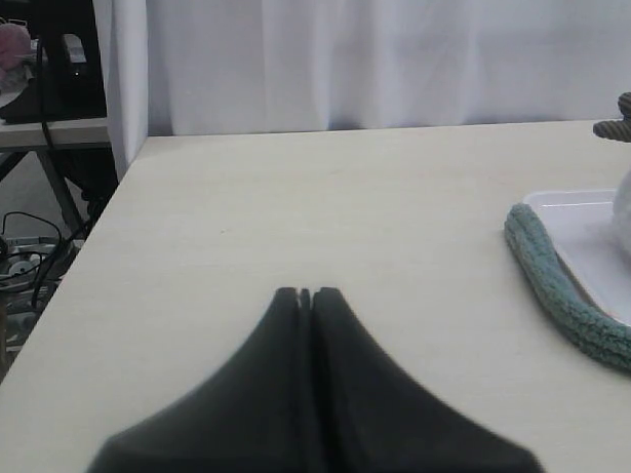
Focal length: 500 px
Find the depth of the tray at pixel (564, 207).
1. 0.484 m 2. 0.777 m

1.

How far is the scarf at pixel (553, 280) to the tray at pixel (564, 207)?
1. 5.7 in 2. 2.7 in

1.

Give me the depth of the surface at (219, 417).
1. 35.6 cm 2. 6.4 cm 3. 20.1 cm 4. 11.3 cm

2.

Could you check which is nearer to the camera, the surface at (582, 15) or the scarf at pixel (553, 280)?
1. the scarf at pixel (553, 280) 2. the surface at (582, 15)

1.

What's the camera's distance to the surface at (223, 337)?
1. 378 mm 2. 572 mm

1.

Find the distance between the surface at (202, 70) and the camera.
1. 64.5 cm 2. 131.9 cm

1.

